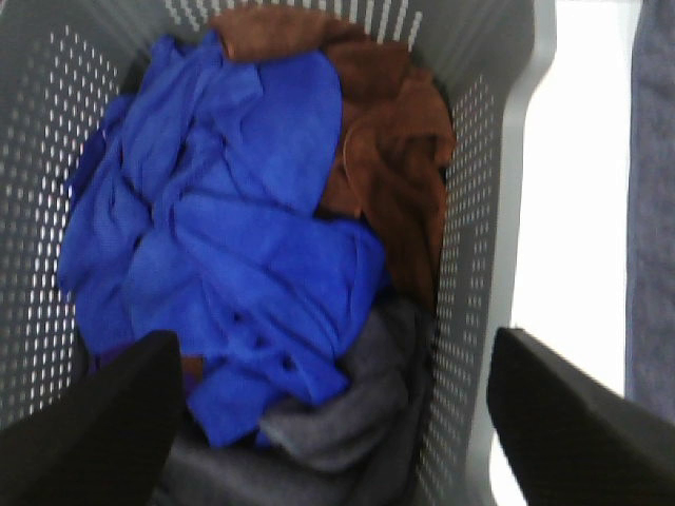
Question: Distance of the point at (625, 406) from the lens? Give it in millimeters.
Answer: 85 millimeters

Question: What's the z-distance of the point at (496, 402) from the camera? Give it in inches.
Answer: 4.6 inches

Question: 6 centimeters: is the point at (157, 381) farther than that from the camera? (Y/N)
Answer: Y

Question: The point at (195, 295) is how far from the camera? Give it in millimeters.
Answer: 337 millimeters

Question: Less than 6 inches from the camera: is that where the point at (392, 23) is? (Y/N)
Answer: N

